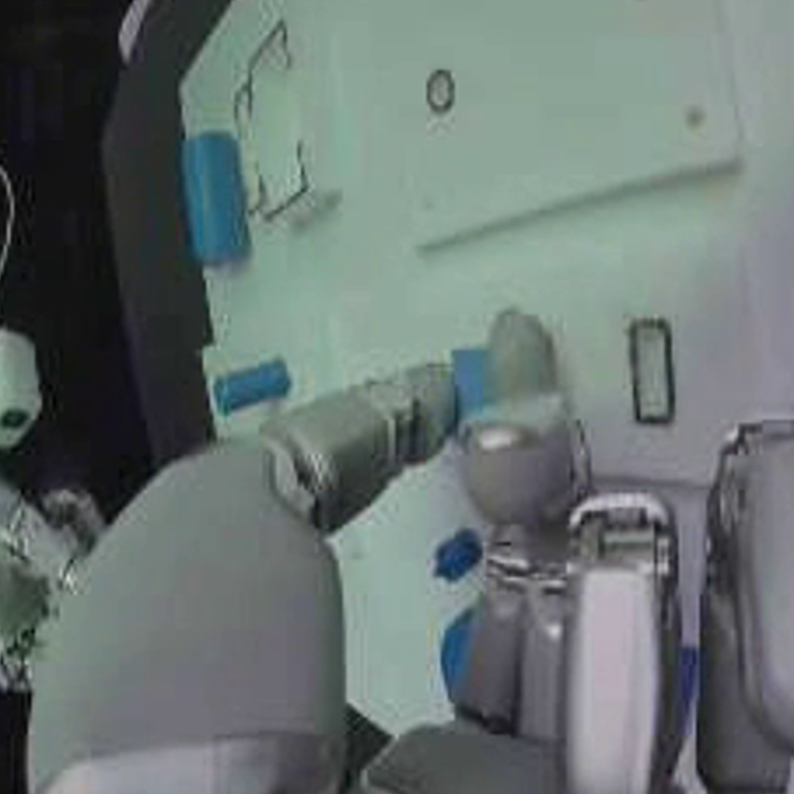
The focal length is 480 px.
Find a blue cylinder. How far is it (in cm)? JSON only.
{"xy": [215, 190], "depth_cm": 24.1}
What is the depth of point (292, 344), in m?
0.253
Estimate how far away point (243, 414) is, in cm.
29.5
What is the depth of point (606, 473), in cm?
14.1
